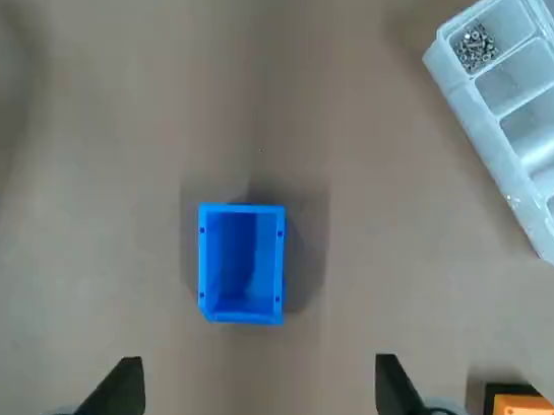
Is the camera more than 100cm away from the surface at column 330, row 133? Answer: No.
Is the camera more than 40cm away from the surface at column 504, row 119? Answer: Yes.
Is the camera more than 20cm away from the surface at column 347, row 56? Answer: Yes.
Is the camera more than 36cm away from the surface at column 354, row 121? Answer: Yes.
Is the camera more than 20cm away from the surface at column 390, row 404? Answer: No.
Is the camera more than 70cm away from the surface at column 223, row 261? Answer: No.
